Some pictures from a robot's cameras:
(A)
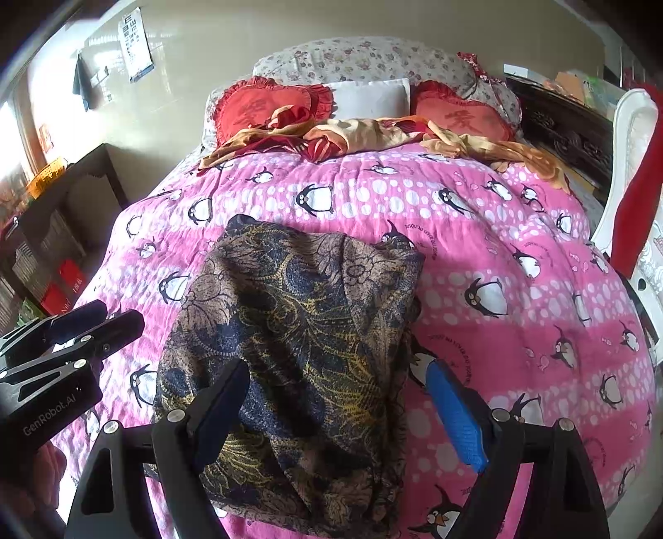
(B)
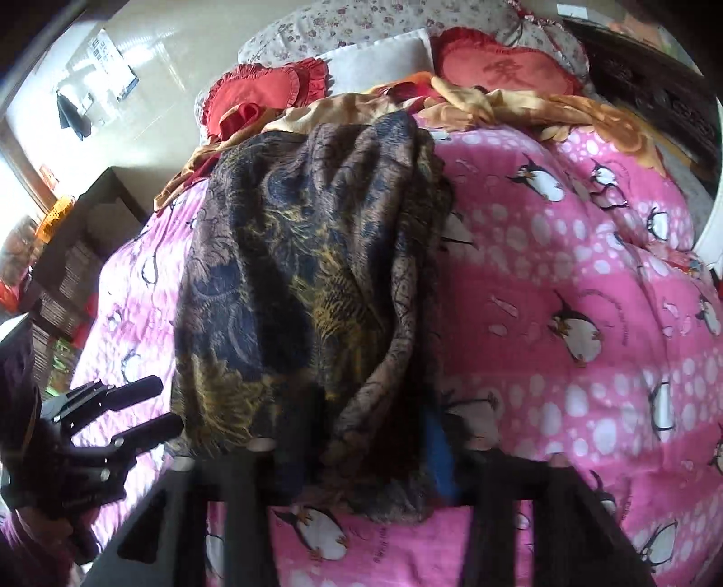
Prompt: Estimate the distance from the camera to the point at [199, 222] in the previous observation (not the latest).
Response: Approximately 35 centimetres

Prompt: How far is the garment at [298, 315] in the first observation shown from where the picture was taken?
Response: Approximately 21 centimetres

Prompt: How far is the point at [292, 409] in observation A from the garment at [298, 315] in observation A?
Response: Approximately 8 centimetres

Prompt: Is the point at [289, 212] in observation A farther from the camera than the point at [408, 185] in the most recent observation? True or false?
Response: True

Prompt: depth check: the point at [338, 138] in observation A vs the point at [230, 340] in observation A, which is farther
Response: The point at [338, 138] in observation A

